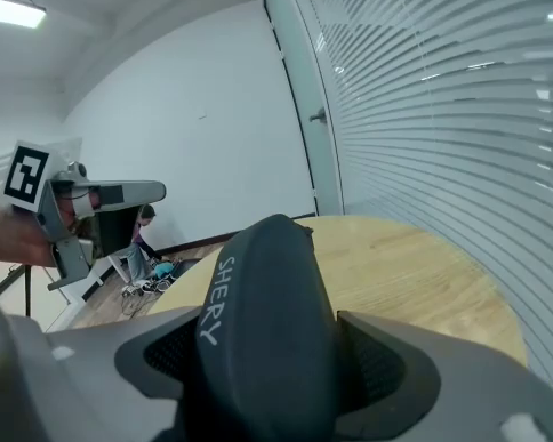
[INFO] the spot at pixel (247, 174) camera depth (cm): 174
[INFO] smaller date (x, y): not visible
